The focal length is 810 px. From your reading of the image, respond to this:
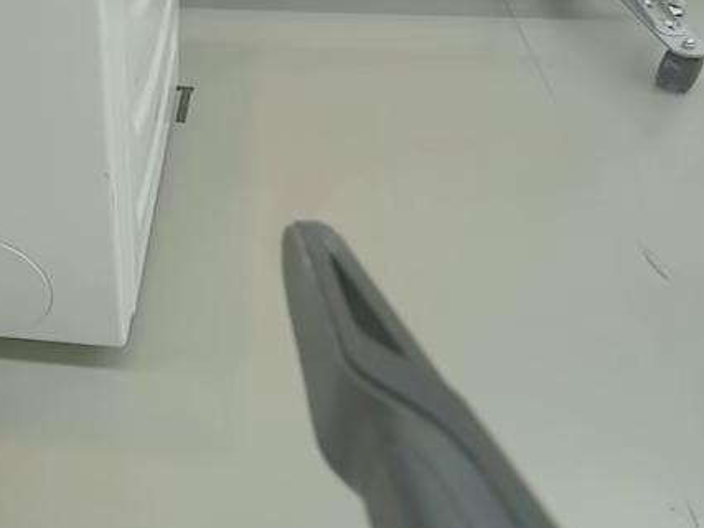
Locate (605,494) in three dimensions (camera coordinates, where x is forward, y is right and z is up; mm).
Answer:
(627, 163, -154)

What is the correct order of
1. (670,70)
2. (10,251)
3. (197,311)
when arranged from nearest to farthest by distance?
(10,251) → (197,311) → (670,70)

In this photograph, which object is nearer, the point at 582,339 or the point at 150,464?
the point at 150,464

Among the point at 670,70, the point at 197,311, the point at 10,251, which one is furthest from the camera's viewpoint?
the point at 670,70

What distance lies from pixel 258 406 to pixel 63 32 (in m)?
0.325

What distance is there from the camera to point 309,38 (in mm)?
1096

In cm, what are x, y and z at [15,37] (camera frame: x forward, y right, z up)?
(42.9, -18.7, 13.1)

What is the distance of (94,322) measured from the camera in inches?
23.15

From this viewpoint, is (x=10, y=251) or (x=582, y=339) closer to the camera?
(x=10, y=251)

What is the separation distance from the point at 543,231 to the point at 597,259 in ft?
0.171

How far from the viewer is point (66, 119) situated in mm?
468

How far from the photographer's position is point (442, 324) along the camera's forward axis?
0.726 meters

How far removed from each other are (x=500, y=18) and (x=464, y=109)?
251mm

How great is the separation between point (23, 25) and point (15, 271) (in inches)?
7.61

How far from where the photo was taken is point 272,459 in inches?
23.51

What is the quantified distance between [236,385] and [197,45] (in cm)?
57.1

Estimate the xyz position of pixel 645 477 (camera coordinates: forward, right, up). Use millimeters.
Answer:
(642, 191, -145)

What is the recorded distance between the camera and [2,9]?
41.8 centimetres

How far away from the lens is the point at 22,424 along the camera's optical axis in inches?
22.65

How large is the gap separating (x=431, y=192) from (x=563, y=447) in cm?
30.6

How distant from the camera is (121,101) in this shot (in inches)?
19.78

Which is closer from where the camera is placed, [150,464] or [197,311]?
[150,464]

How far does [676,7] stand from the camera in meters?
1.178
